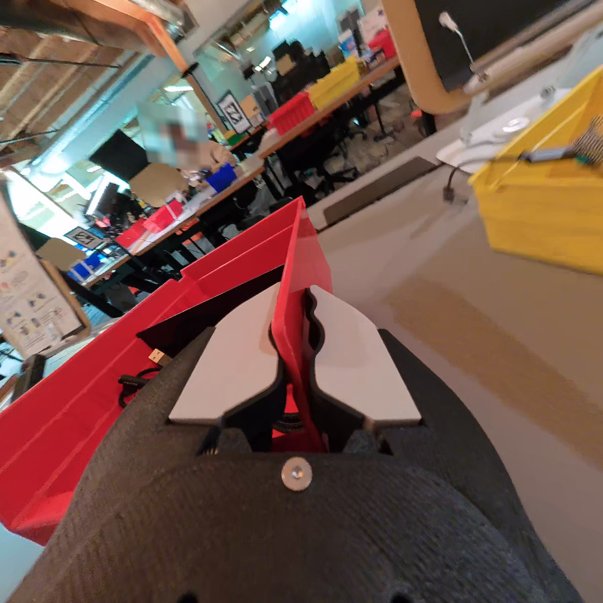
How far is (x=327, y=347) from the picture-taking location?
0.085 meters

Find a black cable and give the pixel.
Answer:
(137, 385)

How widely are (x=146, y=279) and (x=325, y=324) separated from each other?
9.904ft

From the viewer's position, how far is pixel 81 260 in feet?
6.902

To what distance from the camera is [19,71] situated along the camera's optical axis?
3.957 meters

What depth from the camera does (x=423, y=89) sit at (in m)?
0.370

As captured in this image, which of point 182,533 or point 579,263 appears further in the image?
point 579,263

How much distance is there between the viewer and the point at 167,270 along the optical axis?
2.640 meters

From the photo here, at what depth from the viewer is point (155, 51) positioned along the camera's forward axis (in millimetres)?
4555

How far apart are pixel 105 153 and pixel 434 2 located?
1.793 metres

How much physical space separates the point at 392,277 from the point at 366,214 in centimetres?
22.2

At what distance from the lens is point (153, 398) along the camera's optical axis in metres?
0.069

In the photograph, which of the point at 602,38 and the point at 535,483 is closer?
the point at 535,483

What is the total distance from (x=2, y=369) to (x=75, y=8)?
4.523 metres

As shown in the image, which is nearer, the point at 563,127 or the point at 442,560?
the point at 442,560

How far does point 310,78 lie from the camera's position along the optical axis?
212.1 cm

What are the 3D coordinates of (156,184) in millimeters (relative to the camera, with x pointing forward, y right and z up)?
(1701, -977, 785)

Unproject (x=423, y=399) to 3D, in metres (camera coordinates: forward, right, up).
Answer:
(0.068, 0.033, -0.026)

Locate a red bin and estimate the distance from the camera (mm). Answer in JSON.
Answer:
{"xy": [98, 375], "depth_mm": 225}
